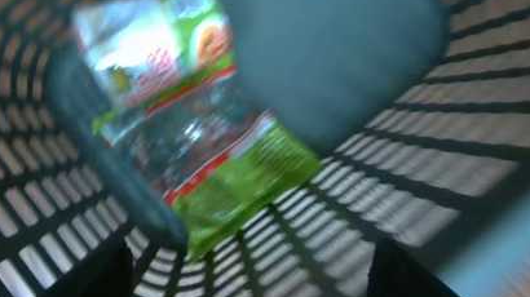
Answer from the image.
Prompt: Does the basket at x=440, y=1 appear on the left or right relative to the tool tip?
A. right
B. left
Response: A. right

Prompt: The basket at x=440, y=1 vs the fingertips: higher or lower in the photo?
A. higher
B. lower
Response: A. higher

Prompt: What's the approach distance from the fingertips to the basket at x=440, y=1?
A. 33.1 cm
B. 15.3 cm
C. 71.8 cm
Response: A. 33.1 cm

